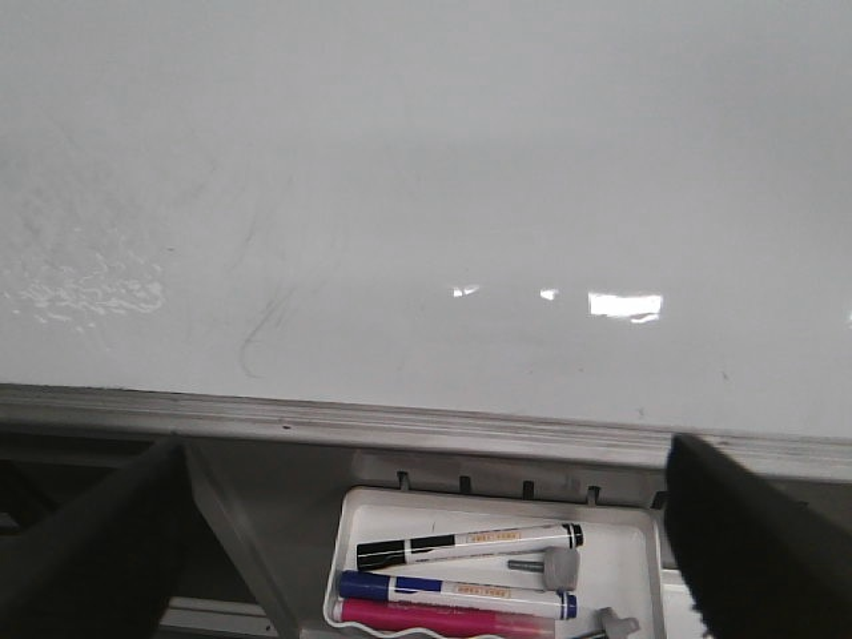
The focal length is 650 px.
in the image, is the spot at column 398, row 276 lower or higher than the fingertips The spot at column 398, row 276 is higher in the image.
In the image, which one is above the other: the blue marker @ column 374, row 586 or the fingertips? The fingertips appear above the blue marker @ column 374, row 586 in the image.
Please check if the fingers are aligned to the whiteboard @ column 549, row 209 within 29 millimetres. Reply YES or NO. NO
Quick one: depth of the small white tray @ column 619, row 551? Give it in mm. I'd estimate 403 millimetres.
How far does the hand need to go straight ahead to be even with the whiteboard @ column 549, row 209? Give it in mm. Roughly 176 millimetres ahead of the tips.
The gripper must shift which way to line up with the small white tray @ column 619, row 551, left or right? Right, no doubt.
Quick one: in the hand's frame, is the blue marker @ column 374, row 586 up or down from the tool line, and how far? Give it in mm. Jog 226 millimetres down.
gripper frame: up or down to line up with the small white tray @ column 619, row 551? Go down.
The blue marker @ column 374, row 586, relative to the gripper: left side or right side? From what I can see, left.
